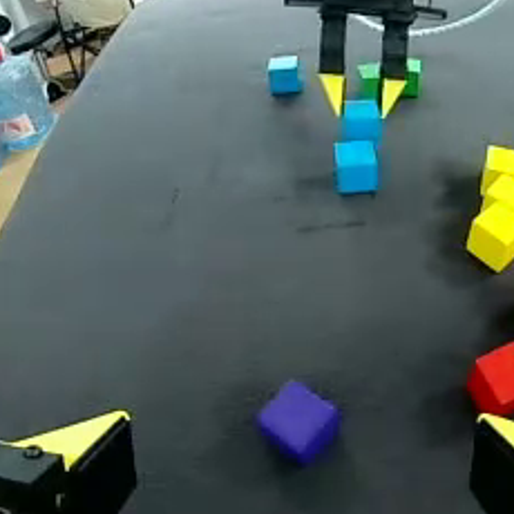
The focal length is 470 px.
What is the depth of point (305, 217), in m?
0.361
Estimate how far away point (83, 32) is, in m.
1.963
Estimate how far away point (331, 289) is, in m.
0.315
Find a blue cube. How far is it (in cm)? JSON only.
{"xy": [356, 159], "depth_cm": 35.5}
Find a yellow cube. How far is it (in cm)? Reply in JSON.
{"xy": [499, 233], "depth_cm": 29.2}
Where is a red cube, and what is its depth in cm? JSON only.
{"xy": [506, 378], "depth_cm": 22.7}
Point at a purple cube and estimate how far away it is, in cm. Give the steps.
Location: (296, 419)
Opposite edges: (271, 400), (327, 442)
Size in pixels = √((327 - 271)² + (442 - 400)²) = 70 px
Physical size ≈ 3.6 cm
Depth = focal length · physical size / size in pixels = 470 · 3.6 / 70 = 24.2 cm
